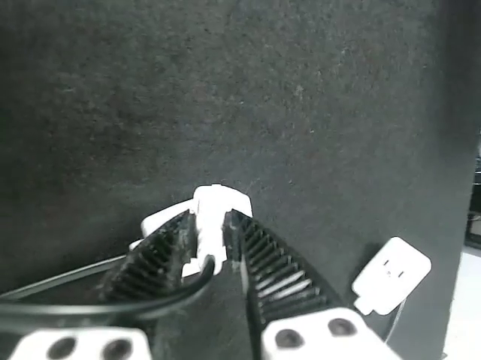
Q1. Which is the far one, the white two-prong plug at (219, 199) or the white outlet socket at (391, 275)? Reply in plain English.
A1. That would be the white outlet socket.

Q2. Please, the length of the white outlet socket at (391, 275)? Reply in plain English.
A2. I make the white outlet socket at (391, 275) about 5.8 cm.

